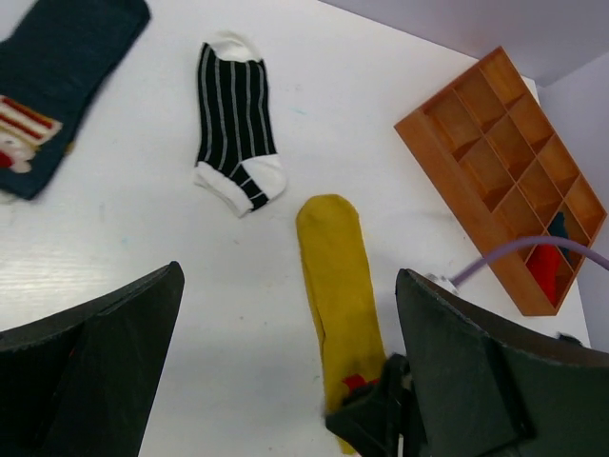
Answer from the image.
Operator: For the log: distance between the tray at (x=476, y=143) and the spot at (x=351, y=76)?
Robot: 0.199m
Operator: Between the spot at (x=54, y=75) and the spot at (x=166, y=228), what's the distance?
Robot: 0.165m
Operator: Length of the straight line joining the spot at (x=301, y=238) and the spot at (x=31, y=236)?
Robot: 0.246m
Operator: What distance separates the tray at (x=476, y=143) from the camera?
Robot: 0.523m
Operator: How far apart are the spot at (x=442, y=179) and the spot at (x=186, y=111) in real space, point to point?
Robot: 0.340m
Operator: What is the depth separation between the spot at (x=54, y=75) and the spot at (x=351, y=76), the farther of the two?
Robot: 0.173m
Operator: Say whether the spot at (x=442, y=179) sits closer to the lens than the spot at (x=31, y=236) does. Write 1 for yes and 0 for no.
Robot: 0
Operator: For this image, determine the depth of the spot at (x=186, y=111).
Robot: 0.386m
